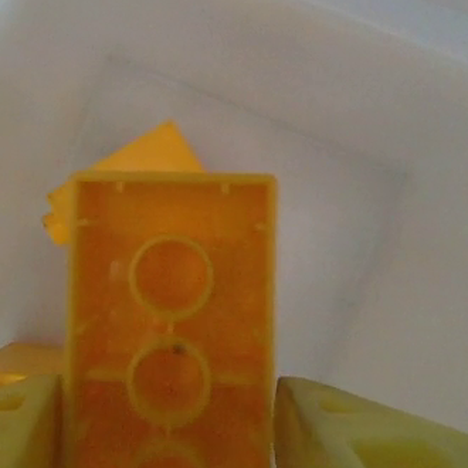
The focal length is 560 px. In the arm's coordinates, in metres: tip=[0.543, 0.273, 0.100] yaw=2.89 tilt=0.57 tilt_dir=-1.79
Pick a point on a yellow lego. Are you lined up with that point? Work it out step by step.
Yellow lego: pixel (169, 385)
Spot straight below the gripper: (172, 403)
Gap right in the picture ≈ 0.000 m
Gap up in the picture ≈ 0.005 m
Picture right, in the arm's axes = (cos(yaw), sin(yaw)) = (cos(2.89), sin(2.89)) = (-0.969, 0.249)
Picture up, in the arm's axes = (-sin(yaw), cos(yaw)) = (-0.249, -0.969)
Move = gap right × picture right + gap up × picture up = 0.000 × (-0.969, 0.249) + 0.005 × (-0.249, -0.969) = (-0.001, -0.005) m
Goal = tip + move = (0.543, 0.273) + (-0.001, -0.005) = (0.542, 0.268) m
Length of the move = √((-0.001)² + (-0.005)²) = 0.005 m
Lined up (within 0.02 m)? 0.005 < 0.02, so yes
